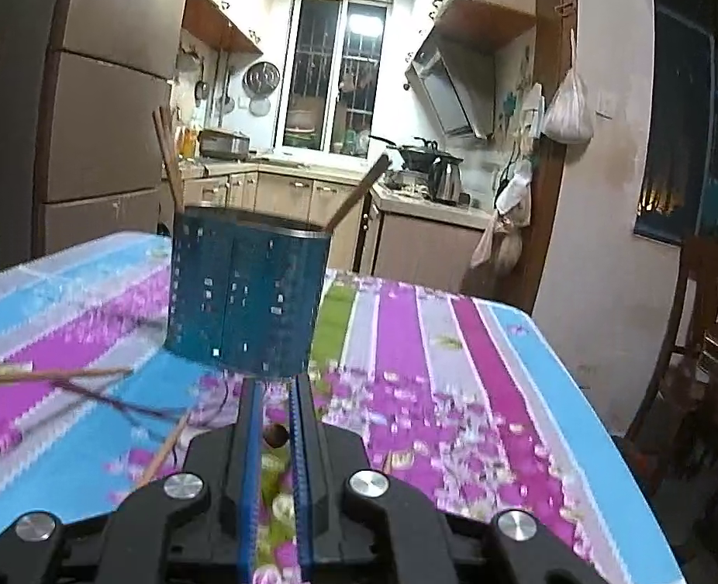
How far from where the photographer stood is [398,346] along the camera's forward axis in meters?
0.57

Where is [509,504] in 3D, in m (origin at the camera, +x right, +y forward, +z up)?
(0.116, 0.316, -0.155)

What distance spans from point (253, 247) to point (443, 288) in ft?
5.18

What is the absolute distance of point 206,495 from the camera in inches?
2.94

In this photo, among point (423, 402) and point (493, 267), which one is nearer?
point (423, 402)

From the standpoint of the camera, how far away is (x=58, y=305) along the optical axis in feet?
1.57

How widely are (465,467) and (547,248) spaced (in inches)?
53.71

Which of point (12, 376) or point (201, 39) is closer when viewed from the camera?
point (12, 376)

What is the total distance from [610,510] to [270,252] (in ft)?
1.19

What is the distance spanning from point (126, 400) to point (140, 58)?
1.12m

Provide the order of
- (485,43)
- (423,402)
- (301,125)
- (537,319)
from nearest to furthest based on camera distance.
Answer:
(423,402) < (537,319) < (485,43) < (301,125)

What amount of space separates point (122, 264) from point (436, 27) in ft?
6.77

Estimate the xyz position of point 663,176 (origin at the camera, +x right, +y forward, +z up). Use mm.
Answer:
(1230, 1566, 433)

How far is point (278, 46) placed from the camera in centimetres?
335.4

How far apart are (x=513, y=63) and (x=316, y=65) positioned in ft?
6.51

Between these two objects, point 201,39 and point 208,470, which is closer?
point 208,470

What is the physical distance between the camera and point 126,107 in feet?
3.59

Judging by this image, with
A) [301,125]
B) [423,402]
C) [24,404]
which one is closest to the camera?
[24,404]

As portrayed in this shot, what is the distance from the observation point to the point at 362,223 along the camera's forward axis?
9.316 ft

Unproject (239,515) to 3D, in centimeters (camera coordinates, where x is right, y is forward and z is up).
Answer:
(-1.9, 7.4, -3.9)

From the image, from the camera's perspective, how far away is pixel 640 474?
148.0 cm

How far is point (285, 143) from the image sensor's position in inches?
143.94

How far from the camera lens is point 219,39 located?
2.84m
